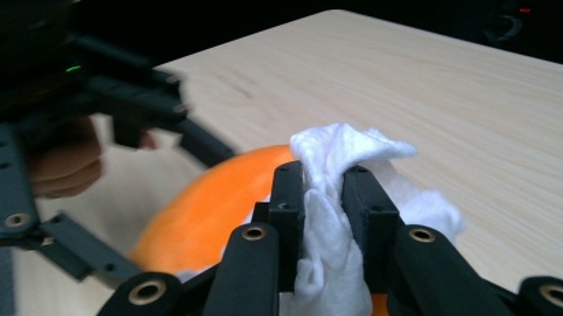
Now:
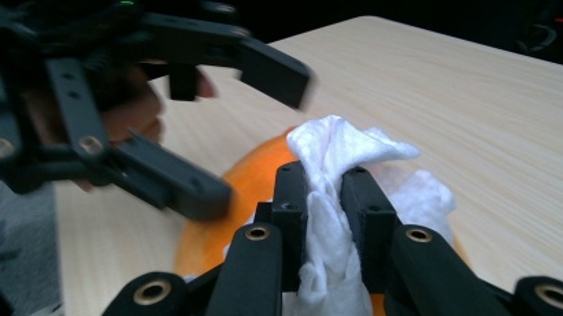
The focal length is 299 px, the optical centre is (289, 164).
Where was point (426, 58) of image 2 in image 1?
[388, 49]
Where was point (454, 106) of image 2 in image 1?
[412, 95]
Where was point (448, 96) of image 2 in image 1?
[407, 86]
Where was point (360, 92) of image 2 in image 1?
[323, 85]
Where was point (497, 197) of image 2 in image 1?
[447, 180]
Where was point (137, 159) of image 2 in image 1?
moved
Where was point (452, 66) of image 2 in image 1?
[412, 56]
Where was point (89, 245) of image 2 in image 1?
hidden
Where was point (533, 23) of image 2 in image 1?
[498, 14]
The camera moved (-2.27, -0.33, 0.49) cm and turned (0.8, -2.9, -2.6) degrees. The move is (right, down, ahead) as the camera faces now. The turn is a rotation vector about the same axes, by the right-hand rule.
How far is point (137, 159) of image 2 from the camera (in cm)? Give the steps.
Same point in image 1: it moved, so can't triangulate
Depth by eye ~ 9.8 cm
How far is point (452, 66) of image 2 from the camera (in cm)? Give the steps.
Same point in image 1: (412, 56)
Lens distortion: small
With the camera's turn undone = (412, 56) rotated by (-0.8, 2.9, 2.6) degrees = (434, 64)
Parallax in x = 434 - 452 = -18 px
Pixels from centre = 434 - 289 = 145 px
Depth = (focal length * move right - pixels from centre * move ahead) / parallax = (299 * (-2.27) - 145 * 0.49) / (-18) = (-678.73 - 71.05) / (-18) = -749.78 / (-18) = 41.7 cm
